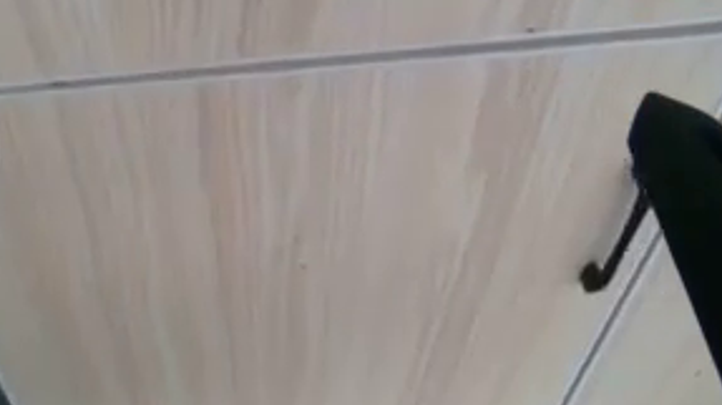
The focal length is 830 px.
Prompt: For this image, determine the depth of point (454,280).
[A] 142 cm [B] 64 cm [C] 95 cm [D] 43 cm
Response: B

Prompt: Point (237,290) or point (599,8): which one is farther away from the camera?
[A] point (599,8) [B] point (237,290)
Response: B

Prompt: How far away from the viewer does point (680,149) sit?
[A] 12 cm [B] 37 cm [C] 21 cm [D] 7 cm
Response: A

Prompt: Can you estimate how far point (582,285) is from point (237,290)?
[A] 13 cm [B] 28 cm
Response: B

Prompt: Can you tell if point (277,96) is more than 96 cm away from the camera?
[A] Yes [B] No
Response: B

Prompt: Guess how far point (582,285) is from the lens.
[A] 133 cm [B] 69 cm
Response: B

Prompt: quick q: point (496,194) under 29 cm from the cam?
[A] Yes [B] No
Response: B

